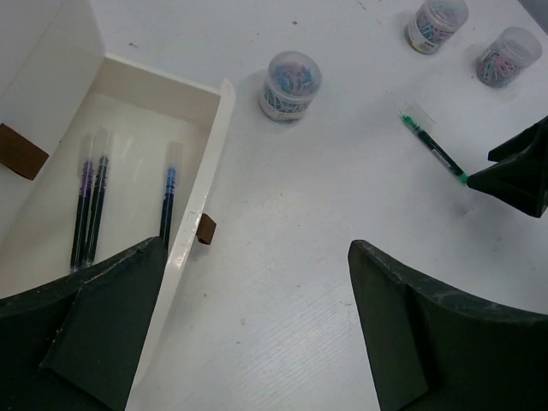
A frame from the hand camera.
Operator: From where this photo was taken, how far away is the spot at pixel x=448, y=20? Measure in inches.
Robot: About 16.7in.
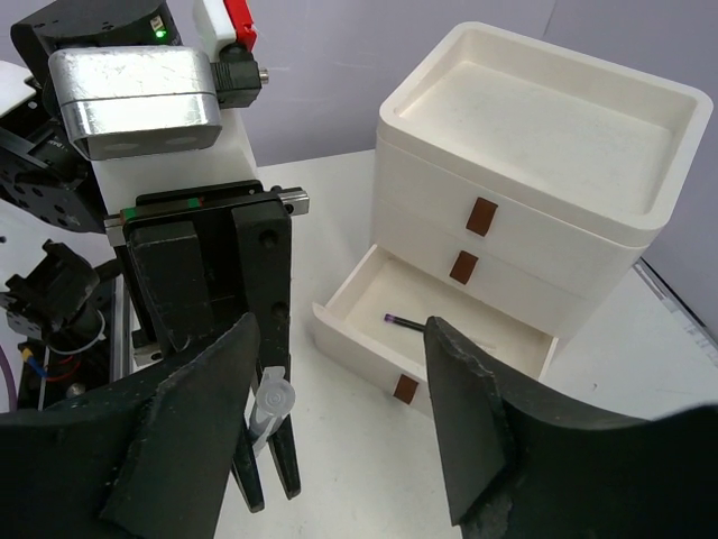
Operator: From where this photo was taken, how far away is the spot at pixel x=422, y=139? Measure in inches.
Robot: About 16.0in.
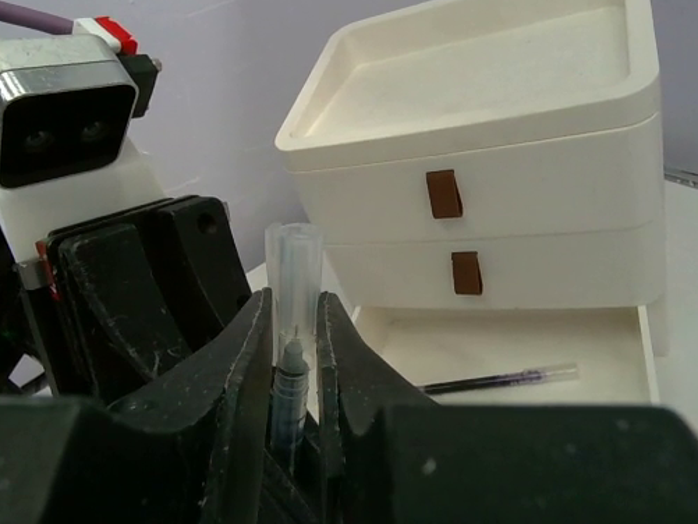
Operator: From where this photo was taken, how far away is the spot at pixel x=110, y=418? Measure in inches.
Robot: About 1.5in.
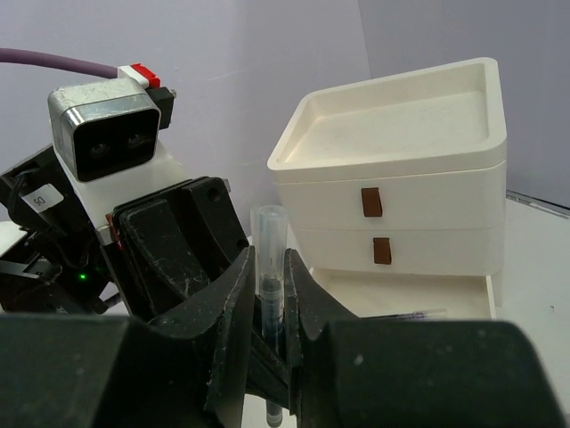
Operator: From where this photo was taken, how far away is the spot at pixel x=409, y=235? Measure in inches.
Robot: About 16.7in.
